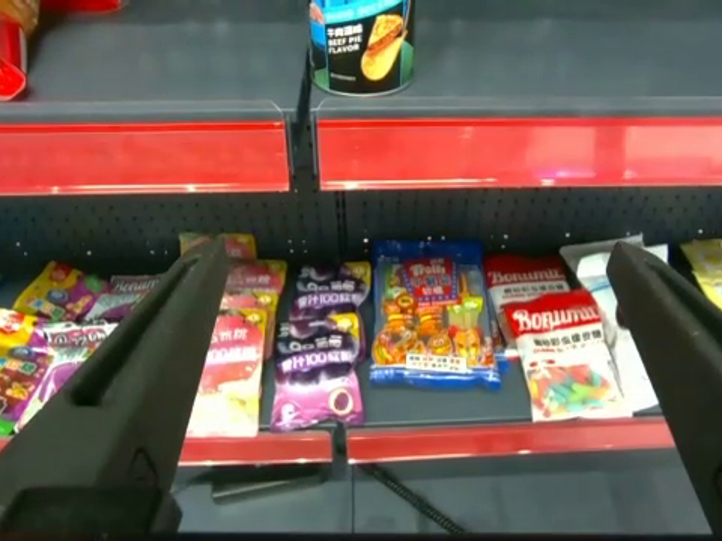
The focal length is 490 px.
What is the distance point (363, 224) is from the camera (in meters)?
0.727

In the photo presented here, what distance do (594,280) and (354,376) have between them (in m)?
0.353

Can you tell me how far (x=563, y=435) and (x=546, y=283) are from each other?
212mm

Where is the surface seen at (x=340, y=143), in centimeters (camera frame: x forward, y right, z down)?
(28.5, -1.2, -7.2)

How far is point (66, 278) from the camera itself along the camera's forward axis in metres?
0.748

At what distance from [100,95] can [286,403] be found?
1.310 feet

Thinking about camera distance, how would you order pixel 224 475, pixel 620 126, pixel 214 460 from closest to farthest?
1. pixel 620 126
2. pixel 214 460
3. pixel 224 475

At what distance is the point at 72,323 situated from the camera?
2.145ft

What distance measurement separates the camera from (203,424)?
586mm

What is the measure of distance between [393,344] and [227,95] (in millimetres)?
399

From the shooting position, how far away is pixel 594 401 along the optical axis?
589 mm

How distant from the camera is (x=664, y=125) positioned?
11.10 inches

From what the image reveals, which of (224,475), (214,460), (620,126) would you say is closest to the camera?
(620,126)

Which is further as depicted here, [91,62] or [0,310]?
[0,310]

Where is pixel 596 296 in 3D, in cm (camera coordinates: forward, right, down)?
(65.3, 31.6, 3.6)

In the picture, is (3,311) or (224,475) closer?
(3,311)

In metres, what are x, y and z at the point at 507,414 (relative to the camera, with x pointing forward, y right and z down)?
(0.588, 0.176, 0.174)

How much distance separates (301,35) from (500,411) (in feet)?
1.514

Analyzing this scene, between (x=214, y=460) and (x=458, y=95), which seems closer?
(x=458, y=95)

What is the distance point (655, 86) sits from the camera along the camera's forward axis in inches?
11.75

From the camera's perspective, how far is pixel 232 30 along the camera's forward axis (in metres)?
0.372

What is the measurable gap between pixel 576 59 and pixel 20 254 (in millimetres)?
805

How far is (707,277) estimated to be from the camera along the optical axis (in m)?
0.698
